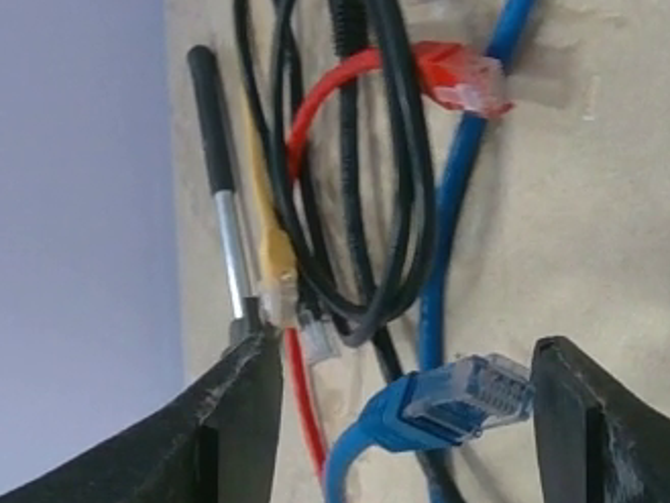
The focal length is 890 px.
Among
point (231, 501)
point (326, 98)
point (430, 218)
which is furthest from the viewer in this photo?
point (326, 98)

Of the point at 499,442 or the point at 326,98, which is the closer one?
the point at 499,442

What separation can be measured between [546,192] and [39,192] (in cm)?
46.3

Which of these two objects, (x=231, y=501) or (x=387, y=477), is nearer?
(x=231, y=501)

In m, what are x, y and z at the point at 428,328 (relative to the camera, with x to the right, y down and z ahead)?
(0.027, 0.022, 0.247)

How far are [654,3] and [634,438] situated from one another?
0.09 meters

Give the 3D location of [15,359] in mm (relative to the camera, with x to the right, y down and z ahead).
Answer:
(-210, 72, 604)

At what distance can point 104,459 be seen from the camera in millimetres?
102

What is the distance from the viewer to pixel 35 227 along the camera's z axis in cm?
59.5

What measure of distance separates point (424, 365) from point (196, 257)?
0.995 feet

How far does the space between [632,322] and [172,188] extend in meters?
0.48

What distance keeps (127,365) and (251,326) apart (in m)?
0.27

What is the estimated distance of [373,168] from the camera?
28.3 cm

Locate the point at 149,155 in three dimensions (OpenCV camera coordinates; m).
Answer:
(-0.123, -0.064, 0.610)

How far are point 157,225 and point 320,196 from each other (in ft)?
1.02

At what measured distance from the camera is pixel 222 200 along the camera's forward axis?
42.5 cm

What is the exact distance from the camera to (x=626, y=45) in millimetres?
167

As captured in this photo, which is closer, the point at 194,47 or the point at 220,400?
the point at 220,400

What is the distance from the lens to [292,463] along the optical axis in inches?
15.40

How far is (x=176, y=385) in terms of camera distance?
2.108 ft

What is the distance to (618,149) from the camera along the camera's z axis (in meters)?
0.17

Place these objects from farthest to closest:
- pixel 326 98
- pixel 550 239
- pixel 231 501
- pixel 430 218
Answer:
pixel 326 98 > pixel 430 218 > pixel 550 239 > pixel 231 501

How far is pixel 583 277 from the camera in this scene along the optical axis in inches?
7.31
